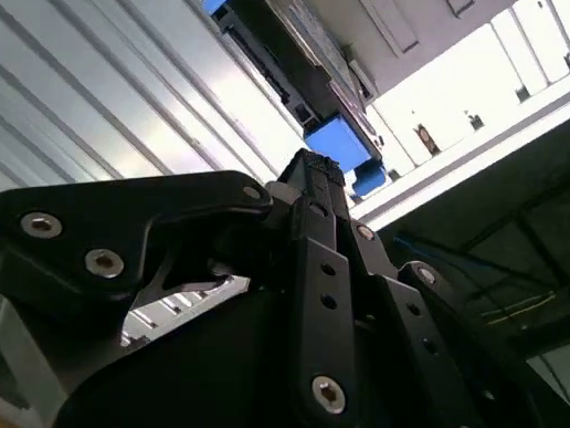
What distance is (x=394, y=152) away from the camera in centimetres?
37.5

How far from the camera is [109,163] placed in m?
0.391

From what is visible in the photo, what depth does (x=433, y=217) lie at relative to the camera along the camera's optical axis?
1.355 metres

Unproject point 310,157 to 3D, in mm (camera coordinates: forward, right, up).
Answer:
(167, 10, 22)

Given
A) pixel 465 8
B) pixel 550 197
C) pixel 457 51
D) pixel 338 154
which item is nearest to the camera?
pixel 338 154

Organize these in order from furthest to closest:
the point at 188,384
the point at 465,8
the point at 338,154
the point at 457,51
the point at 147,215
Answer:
1. the point at 457,51
2. the point at 465,8
3. the point at 338,154
4. the point at 147,215
5. the point at 188,384

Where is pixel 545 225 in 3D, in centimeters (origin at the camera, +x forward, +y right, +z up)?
(135.2, 81.0, -3.4)

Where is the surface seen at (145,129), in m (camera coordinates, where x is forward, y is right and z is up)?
(0.372, -0.120, 0.072)

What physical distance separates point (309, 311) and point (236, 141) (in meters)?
0.309

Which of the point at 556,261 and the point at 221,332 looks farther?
the point at 556,261

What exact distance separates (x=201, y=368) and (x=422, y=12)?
307 mm

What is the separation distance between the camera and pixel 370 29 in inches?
12.21

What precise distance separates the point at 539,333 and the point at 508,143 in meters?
1.526

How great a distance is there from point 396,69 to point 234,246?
265 millimetres

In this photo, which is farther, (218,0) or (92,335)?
(218,0)

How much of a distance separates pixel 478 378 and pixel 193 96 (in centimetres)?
31.0

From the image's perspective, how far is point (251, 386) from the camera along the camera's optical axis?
7.1cm

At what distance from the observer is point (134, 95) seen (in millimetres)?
355

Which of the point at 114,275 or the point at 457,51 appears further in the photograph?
the point at 457,51

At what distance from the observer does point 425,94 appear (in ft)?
1.135

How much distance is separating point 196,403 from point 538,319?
179.9 cm

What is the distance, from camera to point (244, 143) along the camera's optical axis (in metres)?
0.376

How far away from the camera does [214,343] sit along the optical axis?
76 millimetres
